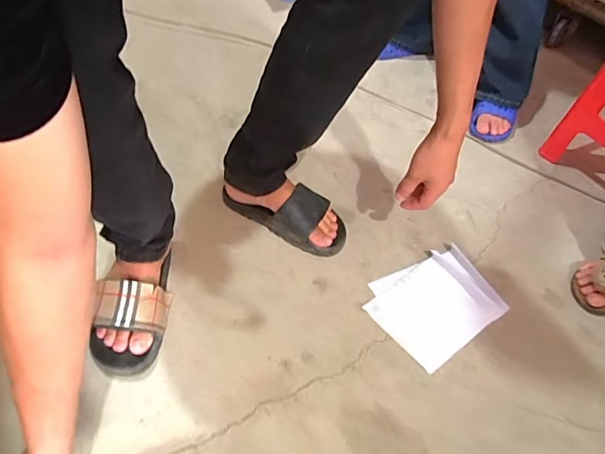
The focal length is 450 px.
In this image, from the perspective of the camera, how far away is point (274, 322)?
691 millimetres

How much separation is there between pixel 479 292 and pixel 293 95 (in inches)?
17.08

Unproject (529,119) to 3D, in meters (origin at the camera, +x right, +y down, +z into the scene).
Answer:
(0.562, -0.265, 1.135)

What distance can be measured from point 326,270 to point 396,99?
1.993 ft

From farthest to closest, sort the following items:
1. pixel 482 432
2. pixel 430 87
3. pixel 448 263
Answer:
pixel 430 87 → pixel 448 263 → pixel 482 432

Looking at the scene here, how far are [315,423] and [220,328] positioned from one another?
200 mm

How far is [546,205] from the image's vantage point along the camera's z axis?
92.0 centimetres

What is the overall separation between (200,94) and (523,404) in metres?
0.97

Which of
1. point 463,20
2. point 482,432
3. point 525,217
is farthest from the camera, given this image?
point 525,217

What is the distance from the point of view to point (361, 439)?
0.57 meters

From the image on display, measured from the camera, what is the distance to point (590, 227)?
2.869 ft

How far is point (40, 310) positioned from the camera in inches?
13.19

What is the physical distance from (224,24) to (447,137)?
0.99 meters

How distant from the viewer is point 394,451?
565mm

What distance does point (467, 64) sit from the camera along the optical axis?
0.52 meters

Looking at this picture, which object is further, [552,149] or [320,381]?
[552,149]

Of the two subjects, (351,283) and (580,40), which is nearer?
(351,283)

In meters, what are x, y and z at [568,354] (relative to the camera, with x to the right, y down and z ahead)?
(0.395, 0.191, 0.667)

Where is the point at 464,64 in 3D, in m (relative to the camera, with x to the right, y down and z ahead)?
(0.184, -0.183, 0.521)

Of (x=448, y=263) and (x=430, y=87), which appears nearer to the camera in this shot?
(x=448, y=263)

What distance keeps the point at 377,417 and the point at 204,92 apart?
2.930ft

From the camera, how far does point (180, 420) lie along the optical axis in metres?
0.58

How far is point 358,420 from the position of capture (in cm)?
59.2
